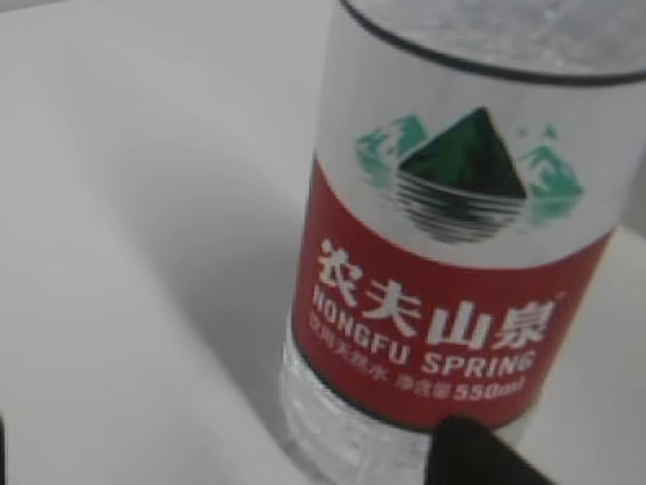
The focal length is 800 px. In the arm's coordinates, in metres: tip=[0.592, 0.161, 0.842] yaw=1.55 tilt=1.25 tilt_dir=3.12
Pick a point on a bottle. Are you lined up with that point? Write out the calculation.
Bottle: pixel (521, 12)
Where the gripper would land, going straight down: below the image
Error right in the image ≈ 0.044 m
Error up in the image ≈ 0.041 m
Image right, in the arm's axes = (cos(yaw), sin(yaw)) = (cos(1.55), sin(1.55)) = (0.021, 1.000)
Image up, in the arm's axes = (-sin(yaw), cos(yaw)) = (-1.000, 0.021)
Move = error right × image right + error up × image up = 0.044 × (0.021, 1.000) + 0.041 × (-1.000, 0.021) = (-0.040, 0.045) m
Target = tip + move = (0.592, 0.161) + (-0.040, 0.045) = (0.552, 0.206) m
Distance to move = √((-0.040)² + 0.045²) = 0.060 m
Lined up (within 0.02 m)? 0.060 ≥ 0.02, so no
